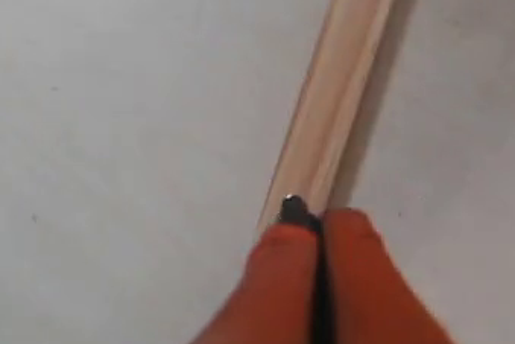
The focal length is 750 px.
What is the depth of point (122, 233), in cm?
23.6
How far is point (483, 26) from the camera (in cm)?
21.4
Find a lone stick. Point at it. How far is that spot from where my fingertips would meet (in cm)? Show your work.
Where the fingertips would meet: at (322, 263), depth ~ 12.0 cm
Lone stick: at (344, 58), depth ~ 21.6 cm
Ahead = object depth - fingertip depth = 21.6 - 12.0 = 9.6 cm
Right of the fingertips ~ 0.6 cm
Down from the fingertips ~ -3.4 cm
Total distance = sqrt(ahead**2 + right**2 + down**2) = sqrt(9.6**2 + 0.6**2 + (-3.4)**2) = 10.2 cm
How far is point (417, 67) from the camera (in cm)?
21.8
